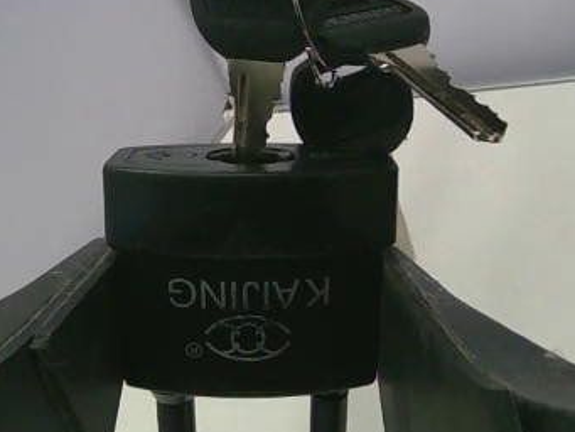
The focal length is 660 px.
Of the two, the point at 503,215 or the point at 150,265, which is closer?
the point at 150,265

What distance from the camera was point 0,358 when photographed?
0.267 ft

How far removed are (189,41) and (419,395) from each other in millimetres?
779

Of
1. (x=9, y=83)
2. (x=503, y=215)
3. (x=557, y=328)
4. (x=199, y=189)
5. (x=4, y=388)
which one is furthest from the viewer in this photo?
(x=9, y=83)

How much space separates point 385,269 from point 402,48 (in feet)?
0.149

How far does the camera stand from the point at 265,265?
0.122 metres

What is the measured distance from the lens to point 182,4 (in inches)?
31.91

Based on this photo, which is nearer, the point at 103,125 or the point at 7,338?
the point at 7,338

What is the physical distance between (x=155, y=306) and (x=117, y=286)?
0.035 ft

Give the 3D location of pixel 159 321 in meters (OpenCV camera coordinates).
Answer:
(-0.024, 0.020, 0.127)

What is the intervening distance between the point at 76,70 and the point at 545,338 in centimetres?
50.0

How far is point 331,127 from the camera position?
14.4 cm

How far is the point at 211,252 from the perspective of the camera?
12.1cm

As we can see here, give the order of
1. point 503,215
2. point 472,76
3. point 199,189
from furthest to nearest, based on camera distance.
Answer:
point 472,76 > point 503,215 > point 199,189

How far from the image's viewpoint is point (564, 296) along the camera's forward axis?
0.442 meters

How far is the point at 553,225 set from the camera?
0.492 meters

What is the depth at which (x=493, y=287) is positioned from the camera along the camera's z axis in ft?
1.535

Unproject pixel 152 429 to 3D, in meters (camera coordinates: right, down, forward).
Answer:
(-0.097, 0.153, 0.481)

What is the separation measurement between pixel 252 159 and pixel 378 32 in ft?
0.117

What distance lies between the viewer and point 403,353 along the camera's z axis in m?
0.112

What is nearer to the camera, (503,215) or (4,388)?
(4,388)

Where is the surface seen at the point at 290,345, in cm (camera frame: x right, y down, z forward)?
(0.1, 2.4, 12.7)

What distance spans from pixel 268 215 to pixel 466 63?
2.193 ft
